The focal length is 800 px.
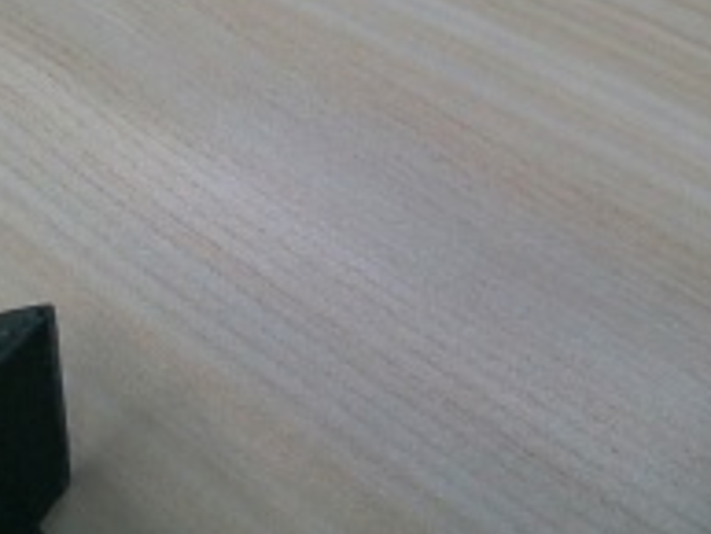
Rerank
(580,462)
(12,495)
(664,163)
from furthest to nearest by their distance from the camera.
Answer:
(664,163)
(580,462)
(12,495)

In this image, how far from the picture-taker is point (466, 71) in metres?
0.126

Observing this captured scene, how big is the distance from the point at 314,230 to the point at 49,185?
0.039 m

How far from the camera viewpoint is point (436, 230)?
113 mm

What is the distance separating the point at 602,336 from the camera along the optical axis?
105 millimetres

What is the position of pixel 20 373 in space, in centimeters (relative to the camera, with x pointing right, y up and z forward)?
(-3.1, -1.0, 7.5)

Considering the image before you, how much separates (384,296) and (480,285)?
1.3cm

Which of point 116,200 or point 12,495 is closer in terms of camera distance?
point 12,495

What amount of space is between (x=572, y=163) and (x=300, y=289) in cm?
4.4

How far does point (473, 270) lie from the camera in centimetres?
10.9

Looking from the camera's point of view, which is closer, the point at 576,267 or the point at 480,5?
the point at 576,267

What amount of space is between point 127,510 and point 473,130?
71 millimetres

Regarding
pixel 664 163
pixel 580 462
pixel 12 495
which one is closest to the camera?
pixel 12 495

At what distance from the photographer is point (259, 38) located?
0.424 feet

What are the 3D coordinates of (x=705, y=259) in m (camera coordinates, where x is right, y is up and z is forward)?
(0.049, 0.001, 0.110)

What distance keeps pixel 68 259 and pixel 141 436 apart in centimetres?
2.8

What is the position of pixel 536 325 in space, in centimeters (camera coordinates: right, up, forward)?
(2.4, -0.8, 10.6)

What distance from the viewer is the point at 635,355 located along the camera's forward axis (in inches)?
4.08

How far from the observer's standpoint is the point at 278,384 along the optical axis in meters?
0.102

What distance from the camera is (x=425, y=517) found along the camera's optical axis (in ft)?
0.309

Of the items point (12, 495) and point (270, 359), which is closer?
point (12, 495)

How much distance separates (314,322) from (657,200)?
0.172 feet

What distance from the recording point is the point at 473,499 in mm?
95
